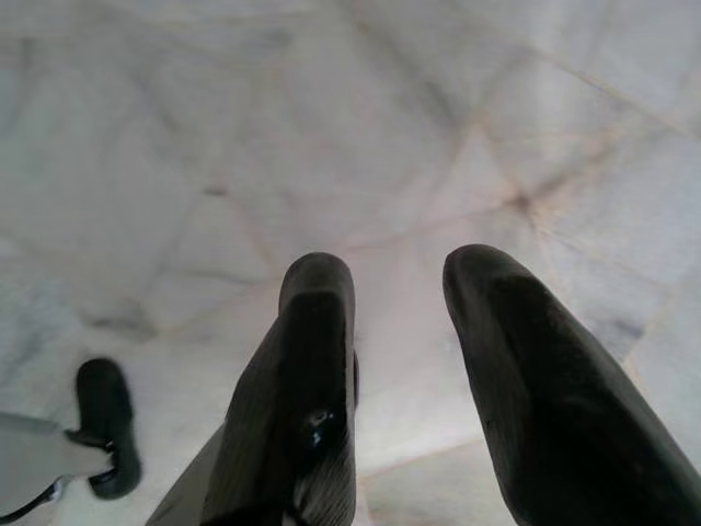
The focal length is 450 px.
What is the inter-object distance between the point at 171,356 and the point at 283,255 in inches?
8.78

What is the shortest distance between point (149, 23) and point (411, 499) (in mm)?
951

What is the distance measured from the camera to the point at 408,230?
66.3cm

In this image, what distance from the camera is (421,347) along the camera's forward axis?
0.653 meters

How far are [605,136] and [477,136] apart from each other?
200 mm

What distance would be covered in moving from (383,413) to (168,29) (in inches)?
31.18

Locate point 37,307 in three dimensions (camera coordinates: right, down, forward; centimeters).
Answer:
(-47.1, 6.9, 65.9)

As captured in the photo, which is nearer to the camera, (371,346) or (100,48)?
(371,346)

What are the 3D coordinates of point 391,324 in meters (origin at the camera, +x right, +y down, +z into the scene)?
(0.059, 0.094, 0.655)

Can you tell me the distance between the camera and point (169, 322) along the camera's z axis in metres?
0.657

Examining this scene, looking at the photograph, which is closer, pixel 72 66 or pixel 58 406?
pixel 58 406

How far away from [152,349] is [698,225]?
2.769 feet

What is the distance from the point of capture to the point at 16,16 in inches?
33.88

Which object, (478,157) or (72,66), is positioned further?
(72,66)

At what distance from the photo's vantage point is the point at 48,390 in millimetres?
647

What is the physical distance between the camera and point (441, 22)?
71.9 cm

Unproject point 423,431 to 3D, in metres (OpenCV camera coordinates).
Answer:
(0.104, 0.248, 0.645)

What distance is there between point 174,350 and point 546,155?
0.634 m

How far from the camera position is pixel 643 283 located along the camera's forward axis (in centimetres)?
66.4

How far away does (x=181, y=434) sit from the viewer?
0.648 meters

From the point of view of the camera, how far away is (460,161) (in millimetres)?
672
